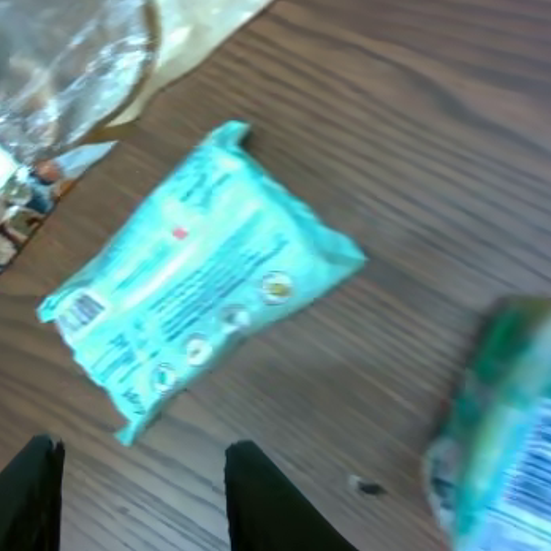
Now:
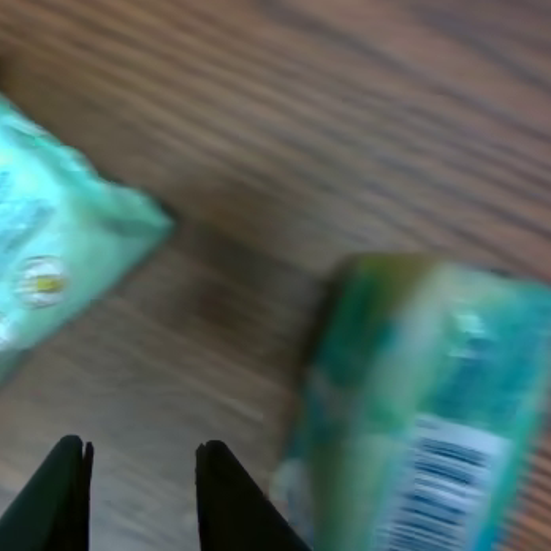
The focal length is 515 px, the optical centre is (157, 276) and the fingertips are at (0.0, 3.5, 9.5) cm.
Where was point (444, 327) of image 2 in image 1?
out of view
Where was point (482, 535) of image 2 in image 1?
out of view
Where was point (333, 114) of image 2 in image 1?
[497, 190]
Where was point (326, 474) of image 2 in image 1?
[469, 440]
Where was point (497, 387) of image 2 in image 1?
out of view
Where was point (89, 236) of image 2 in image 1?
[310, 261]
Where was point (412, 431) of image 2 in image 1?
[538, 409]
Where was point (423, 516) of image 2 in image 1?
[541, 470]
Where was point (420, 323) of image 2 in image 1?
[549, 339]
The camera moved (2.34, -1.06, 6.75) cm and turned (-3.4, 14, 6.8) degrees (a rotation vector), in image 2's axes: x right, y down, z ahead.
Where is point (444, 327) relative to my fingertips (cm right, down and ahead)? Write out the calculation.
Same point in image 1: out of view, so can't triangulate
Depth by eye ≈ 8.5 cm
Right of the camera = (x − centre x) × depth ÷ focal length = (444 − 157) × 8.5 ÷ 515 = 4.7 cm
Down from the camera = (y − centre y) × depth ÷ focal length = (327 − 276) × 8.5 ÷ 515 = 0.8 cm
Offset = (right, down, depth) − fingertips = (4.7, 0.8, 8.5) − (0.0, 3.5, 9.5) = (4.7, -2.7, -1.0) cm
Would the fingertips close on that exact spot? no
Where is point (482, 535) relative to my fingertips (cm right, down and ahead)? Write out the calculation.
Same point in image 1: out of view, so can't triangulate
Depth by eye ≈ 8.9 cm
Right of the camera = (x − centre x) × depth ÷ focal length = (482 − 157) × 8.9 ÷ 515 = 5.6 cm
Down from the camera = (y − centre y) × depth ÷ focal length = (535 − 276) × 8.9 ÷ 515 = 4.5 cm
Offset = (right, down, depth) − fingertips = (5.6, 4.5, 8.9) − (0.0, 3.5, 9.5) = (5.6, 1.0, -0.6) cm
Would the fingertips close on that exact spot? no
